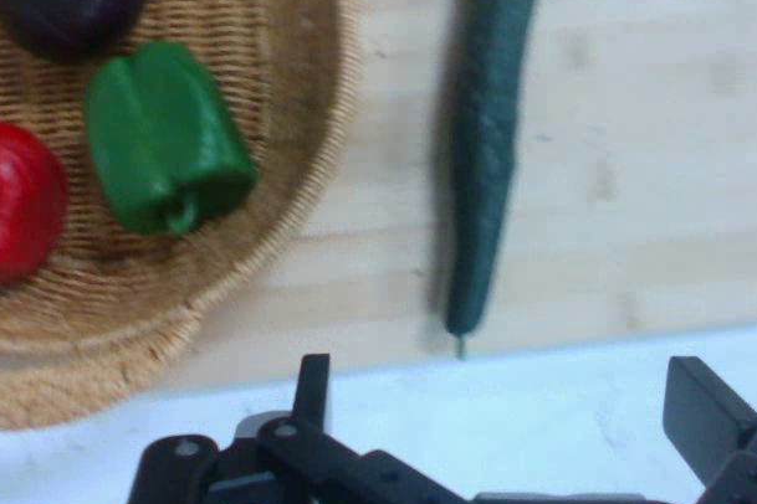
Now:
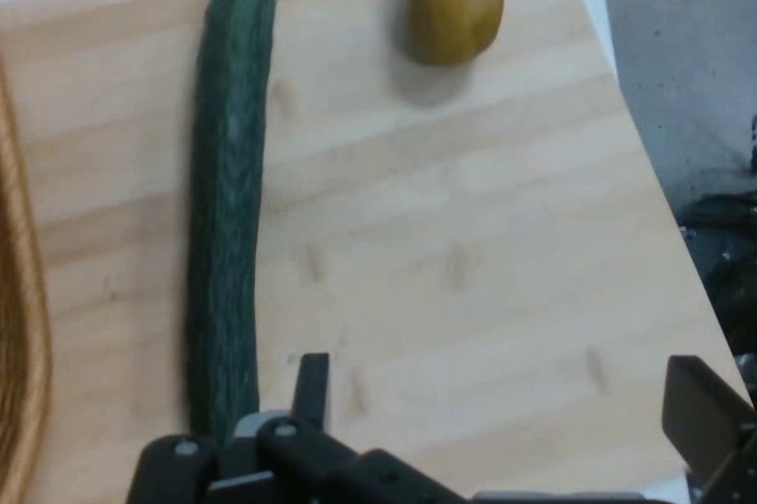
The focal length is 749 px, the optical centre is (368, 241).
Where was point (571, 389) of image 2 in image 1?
out of view
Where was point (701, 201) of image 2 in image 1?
out of view
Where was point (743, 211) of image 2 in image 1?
out of view
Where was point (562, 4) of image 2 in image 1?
out of view
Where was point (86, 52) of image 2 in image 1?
out of view
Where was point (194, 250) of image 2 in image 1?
[469, 8]
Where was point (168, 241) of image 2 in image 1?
[433, 3]
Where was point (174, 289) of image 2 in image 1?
[435, 51]
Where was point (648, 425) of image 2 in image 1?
out of view
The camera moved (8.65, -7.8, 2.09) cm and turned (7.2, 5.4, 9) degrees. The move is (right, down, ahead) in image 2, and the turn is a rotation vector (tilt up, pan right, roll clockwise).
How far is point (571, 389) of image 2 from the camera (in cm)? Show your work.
In image 1: out of view, so can't triangulate
Estimated depth: about 39.3 cm
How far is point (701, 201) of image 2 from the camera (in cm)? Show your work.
In image 1: out of view, so can't triangulate
Estimated depth: about 100.8 cm
